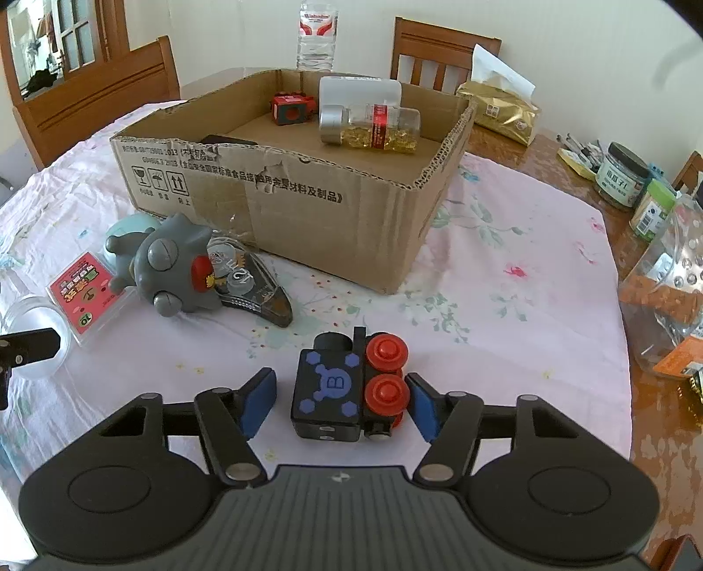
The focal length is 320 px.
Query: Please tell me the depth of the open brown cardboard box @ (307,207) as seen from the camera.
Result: 16.6 cm.
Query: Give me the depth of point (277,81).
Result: 34.3 cm.
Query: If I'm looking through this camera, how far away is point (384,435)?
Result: 13.3 cm.
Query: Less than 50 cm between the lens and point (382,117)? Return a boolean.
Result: True
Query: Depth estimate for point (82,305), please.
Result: 17.1 cm.
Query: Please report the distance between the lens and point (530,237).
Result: 24.6 cm.
